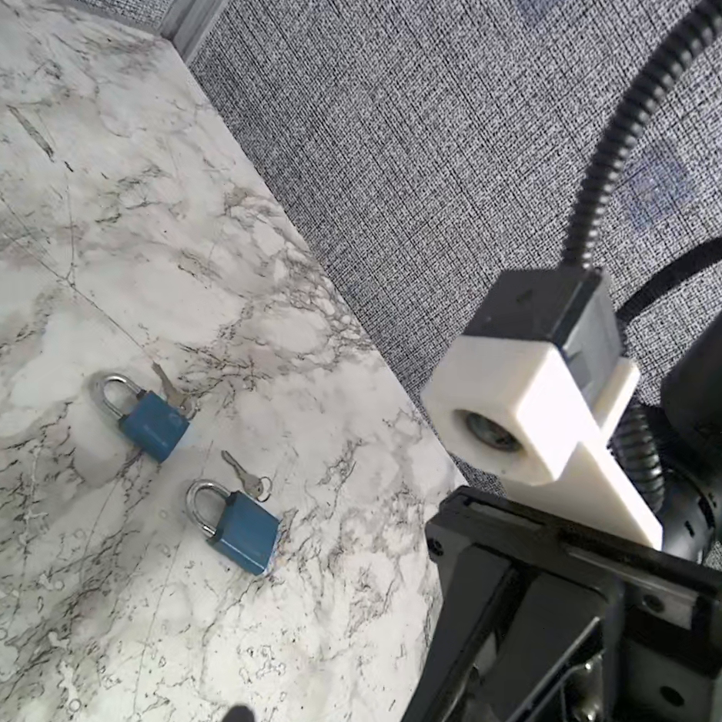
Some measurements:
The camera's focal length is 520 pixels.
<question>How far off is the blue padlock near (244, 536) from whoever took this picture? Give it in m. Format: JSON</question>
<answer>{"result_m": 0.353}</answer>
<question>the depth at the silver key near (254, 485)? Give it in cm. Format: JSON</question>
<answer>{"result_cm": 40.1}</answer>
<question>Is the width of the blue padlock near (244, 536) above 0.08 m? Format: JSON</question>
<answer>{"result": false}</answer>
